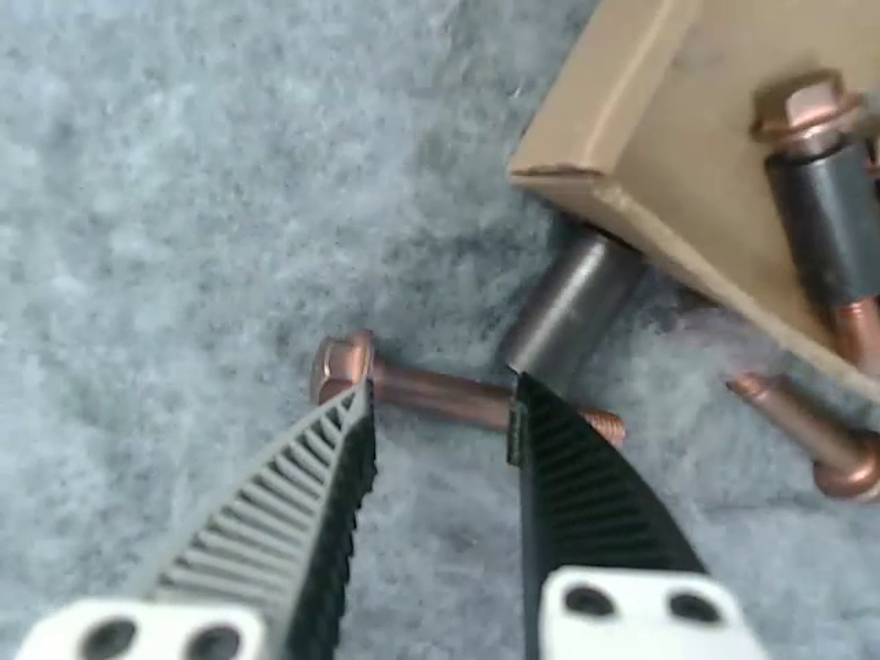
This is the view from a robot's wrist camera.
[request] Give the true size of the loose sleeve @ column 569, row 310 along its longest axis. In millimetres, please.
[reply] 32 millimetres.
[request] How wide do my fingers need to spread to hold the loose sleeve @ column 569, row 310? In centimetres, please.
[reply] 1.7 centimetres.
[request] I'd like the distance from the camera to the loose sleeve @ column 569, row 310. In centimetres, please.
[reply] 12.7 centimetres.
